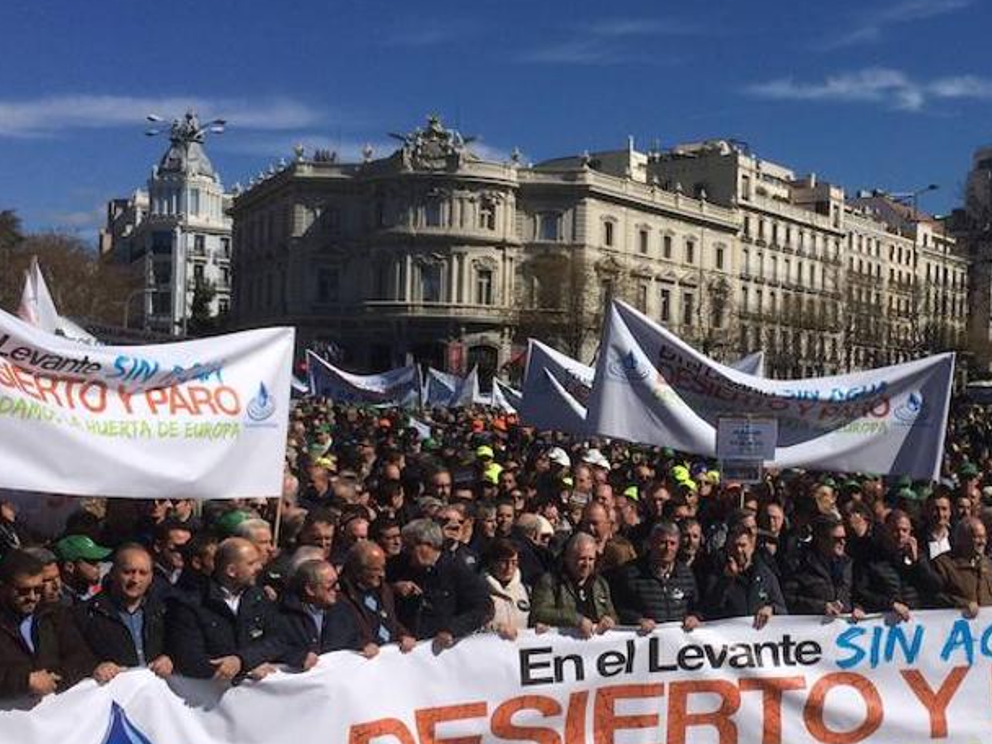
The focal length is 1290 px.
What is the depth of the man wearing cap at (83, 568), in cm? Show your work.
Edges: (81, 534), (81, 602)
Actual size ~ 31.3 cm
Apparent size = 602 - 534 = 68 px
Depth = focal length * actual size / apparent size = 1290 * 31.3 / 68 = 593.8 cm
